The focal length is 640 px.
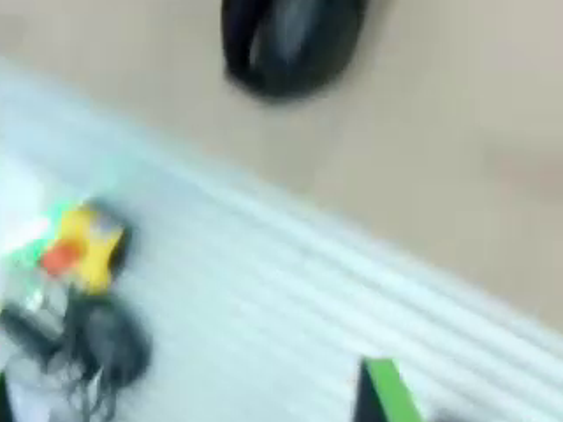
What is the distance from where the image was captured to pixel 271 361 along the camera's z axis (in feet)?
2.396

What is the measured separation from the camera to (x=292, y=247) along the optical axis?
672 mm

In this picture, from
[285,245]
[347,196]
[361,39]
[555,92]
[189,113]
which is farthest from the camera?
[285,245]

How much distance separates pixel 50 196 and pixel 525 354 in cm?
61.7

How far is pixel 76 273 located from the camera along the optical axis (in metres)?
0.746

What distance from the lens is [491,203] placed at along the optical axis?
0.424 m

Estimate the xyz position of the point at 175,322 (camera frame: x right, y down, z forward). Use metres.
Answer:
(-0.130, 0.140, 0.783)

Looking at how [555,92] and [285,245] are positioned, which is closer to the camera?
[555,92]

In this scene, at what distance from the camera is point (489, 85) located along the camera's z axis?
0.399m

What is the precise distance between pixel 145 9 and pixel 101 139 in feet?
0.937

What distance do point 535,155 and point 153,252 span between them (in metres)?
0.494

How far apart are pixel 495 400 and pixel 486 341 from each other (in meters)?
0.066

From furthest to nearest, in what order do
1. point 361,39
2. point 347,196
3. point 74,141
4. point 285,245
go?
point 74,141 > point 285,245 > point 347,196 > point 361,39

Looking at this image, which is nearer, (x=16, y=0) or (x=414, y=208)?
(x=414, y=208)

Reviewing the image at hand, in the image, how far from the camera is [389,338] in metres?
0.648

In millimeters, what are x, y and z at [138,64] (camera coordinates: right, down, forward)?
(-119, -124, 519)

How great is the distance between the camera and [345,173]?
0.468m

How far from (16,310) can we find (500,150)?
0.758 m

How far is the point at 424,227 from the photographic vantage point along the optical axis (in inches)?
17.89

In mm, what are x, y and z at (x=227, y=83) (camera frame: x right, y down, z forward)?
(-40, -99, 488)

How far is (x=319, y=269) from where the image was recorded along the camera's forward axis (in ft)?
2.174

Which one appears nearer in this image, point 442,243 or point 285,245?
point 442,243

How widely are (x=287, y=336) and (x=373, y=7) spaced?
15.98 inches
